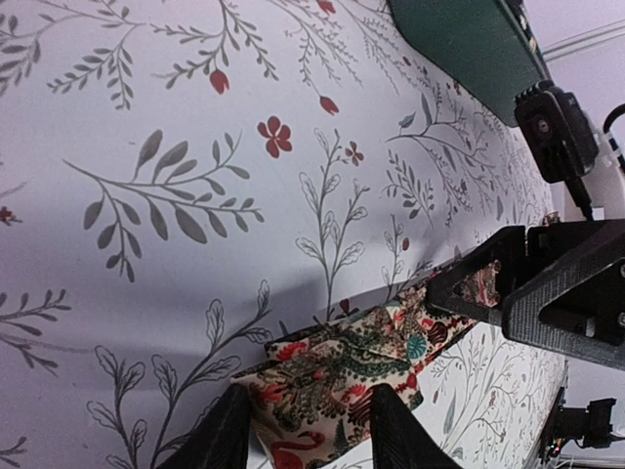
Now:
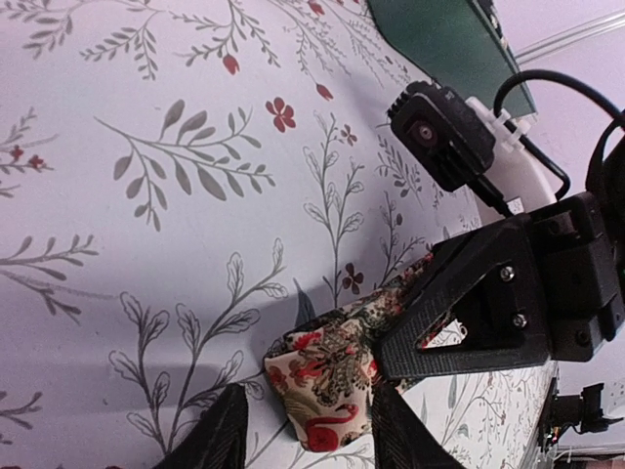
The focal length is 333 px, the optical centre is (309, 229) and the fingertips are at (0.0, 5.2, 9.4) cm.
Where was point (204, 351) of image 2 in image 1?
[181, 399]
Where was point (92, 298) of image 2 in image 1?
[67, 352]
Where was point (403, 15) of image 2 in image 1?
[425, 11]
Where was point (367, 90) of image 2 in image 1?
[380, 98]
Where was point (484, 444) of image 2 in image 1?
[480, 463]
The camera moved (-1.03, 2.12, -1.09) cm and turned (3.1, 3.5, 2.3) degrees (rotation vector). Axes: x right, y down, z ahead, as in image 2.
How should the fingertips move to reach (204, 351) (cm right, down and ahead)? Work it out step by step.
Match in image 1: (181, 399)
Lens distortion: too large to triangulate
Estimated depth ≈ 9.3 cm
Right of the camera ≈ -3.2 cm
Down from the camera ≈ 3.7 cm
From the fingertips = (right, down, depth) - fingertips = (-3.2, 3.7, 9.3) - (0.0, 5.2, 9.4) = (-3.2, -1.5, -0.1) cm
Between the fingers? maybe
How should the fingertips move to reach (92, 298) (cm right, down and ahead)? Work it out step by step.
Match in image 1: (67, 352)
Lens distortion: too large to triangulate
Estimated depth ≈ 7.4 cm
Right of the camera ≈ -5.8 cm
Down from the camera ≈ 1.8 cm
From the fingertips = (right, down, depth) - fingertips = (-5.8, 1.8, 7.4) - (0.0, 5.2, 9.4) = (-5.8, -3.4, -2.0) cm
Between the fingers? no
